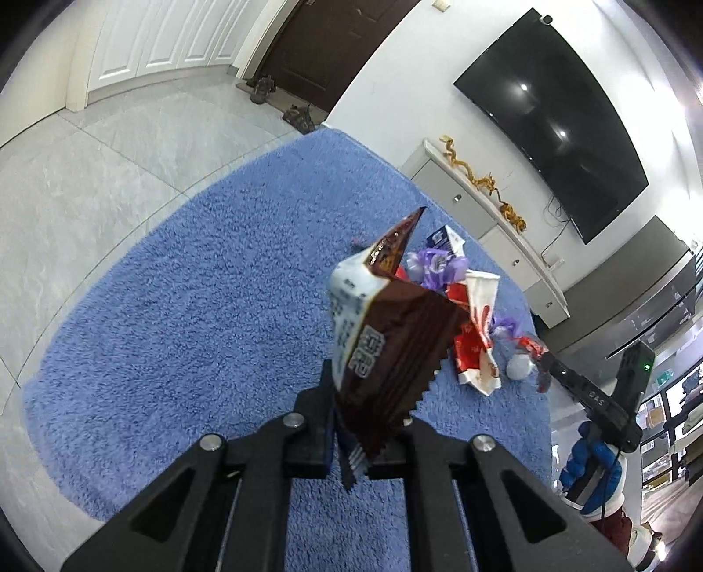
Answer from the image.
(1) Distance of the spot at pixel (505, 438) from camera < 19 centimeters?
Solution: No.
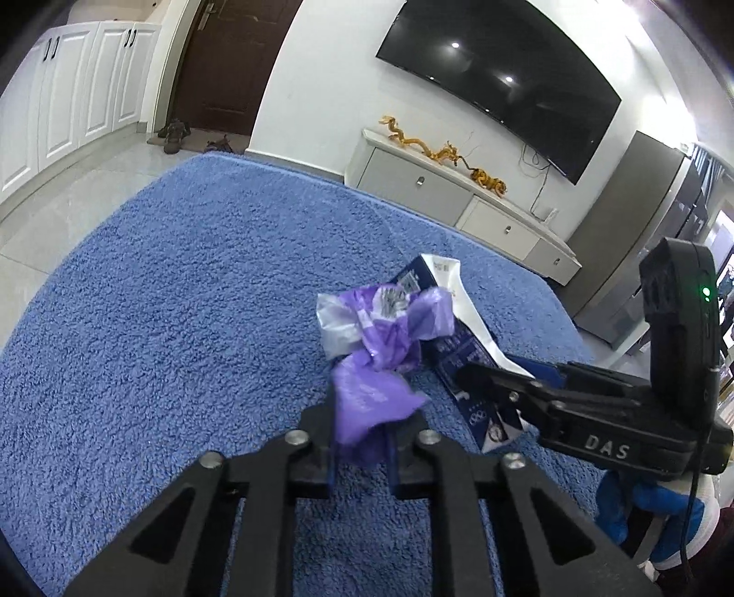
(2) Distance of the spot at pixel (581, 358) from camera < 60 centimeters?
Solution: Yes.
